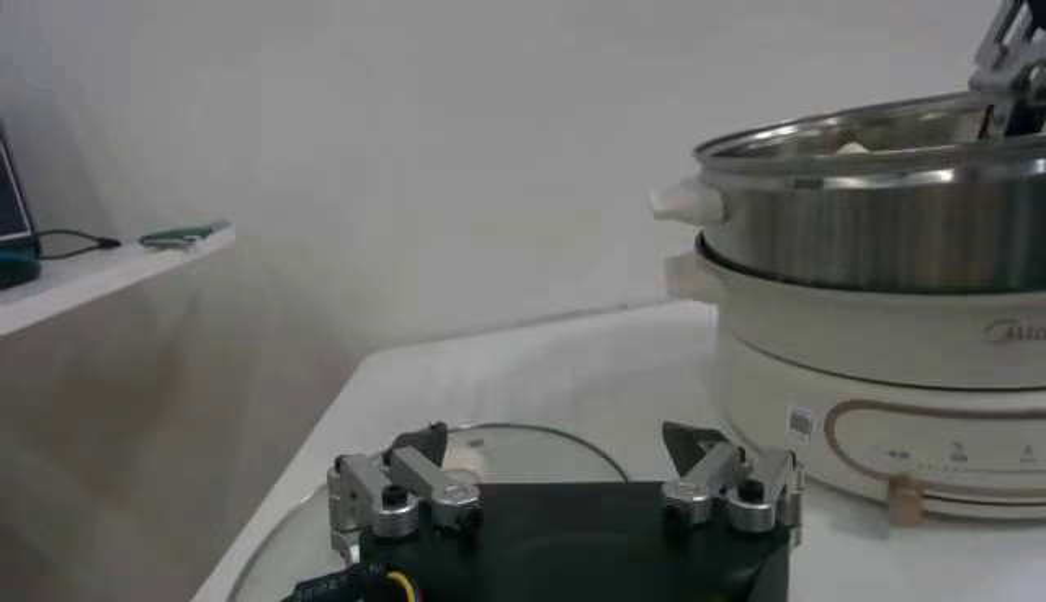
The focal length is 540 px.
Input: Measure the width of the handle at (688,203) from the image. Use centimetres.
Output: 4.3
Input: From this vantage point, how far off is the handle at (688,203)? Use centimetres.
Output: 36.2
